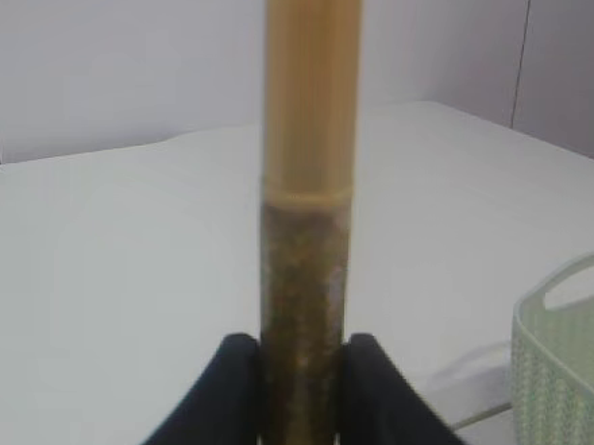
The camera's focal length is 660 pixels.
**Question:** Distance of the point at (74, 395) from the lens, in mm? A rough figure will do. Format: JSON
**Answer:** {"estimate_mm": 406}

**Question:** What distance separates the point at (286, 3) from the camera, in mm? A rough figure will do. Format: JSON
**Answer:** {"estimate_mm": 83}

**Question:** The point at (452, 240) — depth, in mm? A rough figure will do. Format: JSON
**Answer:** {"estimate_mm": 598}

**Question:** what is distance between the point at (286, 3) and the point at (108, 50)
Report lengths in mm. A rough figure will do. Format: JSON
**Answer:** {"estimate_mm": 777}

